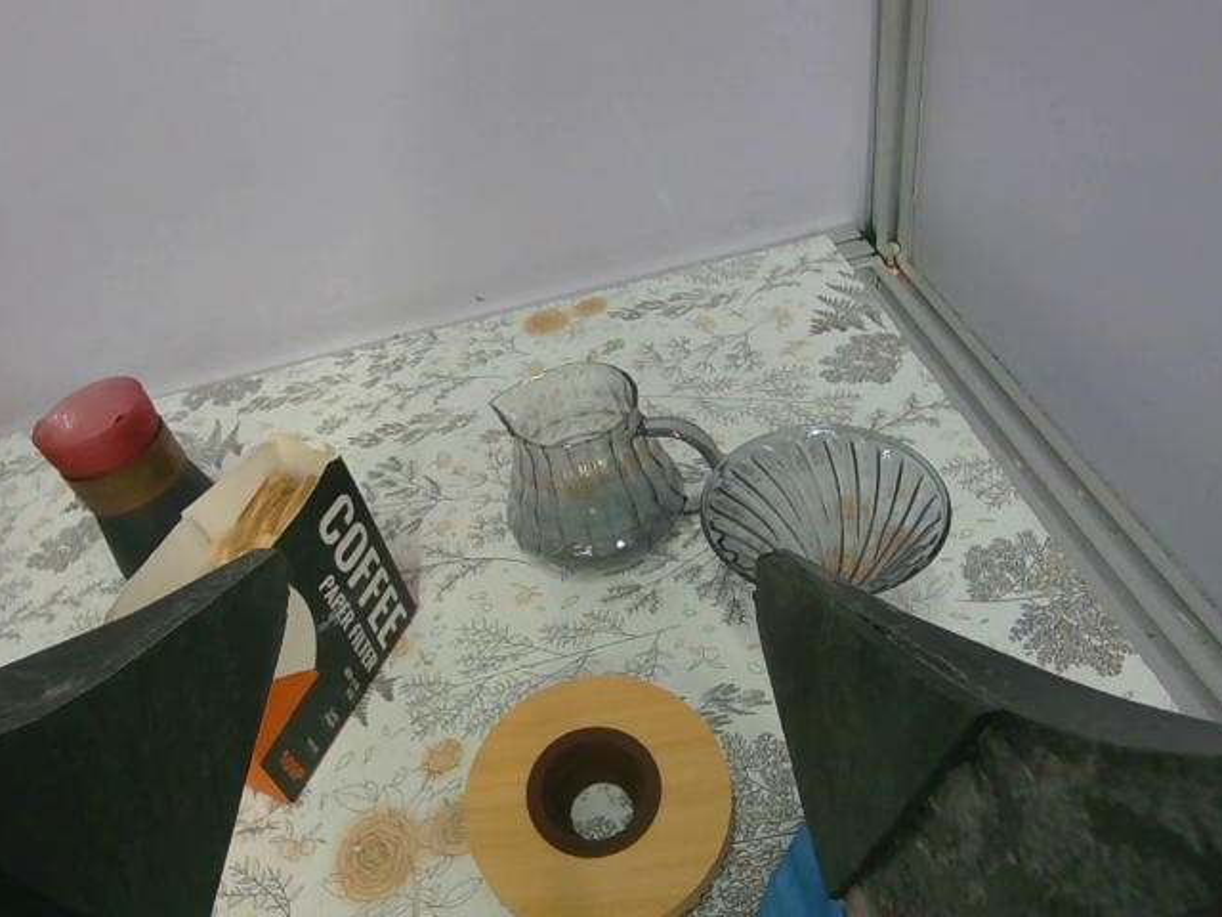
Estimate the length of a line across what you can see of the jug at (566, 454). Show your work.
Actual span ~ 12.7 cm
Edge pixels: (493, 400), (667, 530)
Span in pixels = sqrt((667 - 493)**2 + (530 - 400)**2) = 217 px
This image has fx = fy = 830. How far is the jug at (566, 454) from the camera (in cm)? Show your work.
Distance from the camera = focal length * actual span / span in pixels = 830 * 12.7 / 217 = 48.6 cm
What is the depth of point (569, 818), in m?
0.379
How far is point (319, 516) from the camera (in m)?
0.409
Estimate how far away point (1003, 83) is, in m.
0.517
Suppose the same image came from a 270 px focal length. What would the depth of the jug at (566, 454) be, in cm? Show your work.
Distance from the camera = focal length * actual span / span in pixels = 270 * 12.7 / 217 = 15.8 cm
